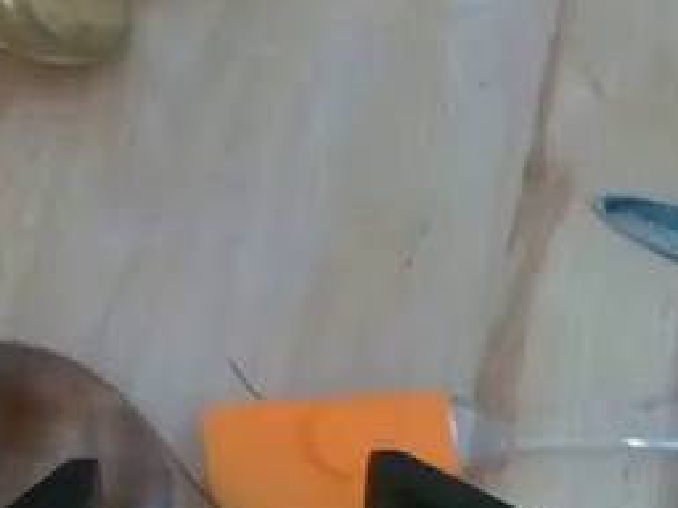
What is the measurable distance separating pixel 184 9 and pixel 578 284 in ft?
0.444

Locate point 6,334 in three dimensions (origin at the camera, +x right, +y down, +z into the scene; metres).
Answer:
(-0.083, 0.020, 0.205)

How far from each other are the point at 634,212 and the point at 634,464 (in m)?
0.071

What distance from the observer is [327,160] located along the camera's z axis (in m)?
0.246

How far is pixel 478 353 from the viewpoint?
233 mm

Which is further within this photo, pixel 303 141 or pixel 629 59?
pixel 629 59

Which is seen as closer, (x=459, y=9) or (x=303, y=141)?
(x=303, y=141)

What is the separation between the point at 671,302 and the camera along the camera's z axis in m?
0.252

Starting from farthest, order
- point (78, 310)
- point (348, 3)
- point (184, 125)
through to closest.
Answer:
point (348, 3) → point (184, 125) → point (78, 310)

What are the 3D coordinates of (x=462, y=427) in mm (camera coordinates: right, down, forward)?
(30, 44, 223)

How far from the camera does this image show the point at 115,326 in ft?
0.696

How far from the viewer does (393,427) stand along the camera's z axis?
211mm

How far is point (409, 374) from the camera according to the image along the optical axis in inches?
8.89

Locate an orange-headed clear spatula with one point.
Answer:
(335, 464)

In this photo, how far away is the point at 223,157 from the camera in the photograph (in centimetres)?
23.9

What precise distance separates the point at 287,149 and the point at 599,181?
0.288ft

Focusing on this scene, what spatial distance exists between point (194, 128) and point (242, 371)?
71 millimetres

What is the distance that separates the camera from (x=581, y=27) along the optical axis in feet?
0.934
